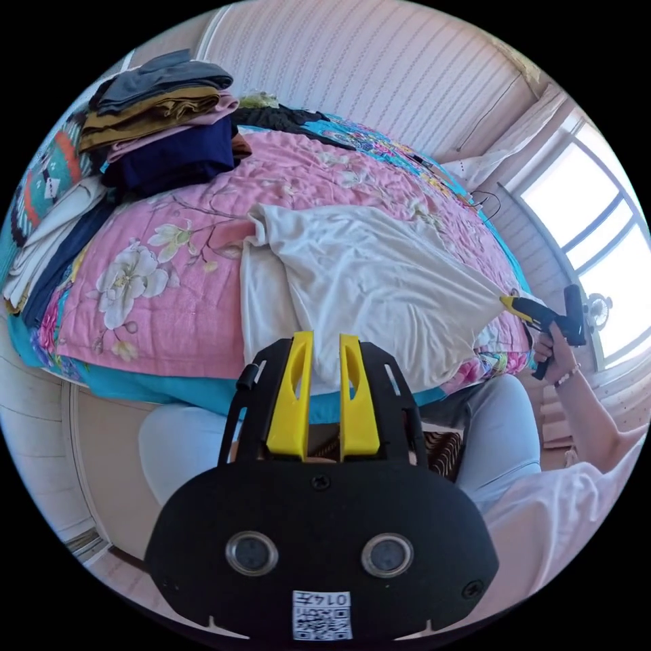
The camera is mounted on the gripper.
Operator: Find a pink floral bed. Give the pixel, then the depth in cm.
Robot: (169, 272), 19 centimeters
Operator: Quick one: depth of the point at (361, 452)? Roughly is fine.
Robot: ~6 centimeters.
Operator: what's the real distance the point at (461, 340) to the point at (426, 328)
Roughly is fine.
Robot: ~9 centimeters.
